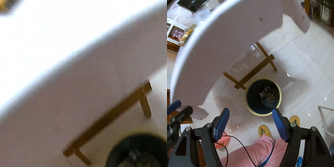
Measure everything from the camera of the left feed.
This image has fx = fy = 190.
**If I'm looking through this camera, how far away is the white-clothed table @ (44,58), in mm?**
~198 millimetres

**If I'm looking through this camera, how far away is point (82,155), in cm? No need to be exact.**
~72 centimetres

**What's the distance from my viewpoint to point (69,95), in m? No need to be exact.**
~0.22 metres

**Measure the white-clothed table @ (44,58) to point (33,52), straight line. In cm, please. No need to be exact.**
~2 centimetres

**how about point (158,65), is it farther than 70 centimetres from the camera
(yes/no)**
no

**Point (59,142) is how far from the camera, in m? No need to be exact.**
~0.27 metres

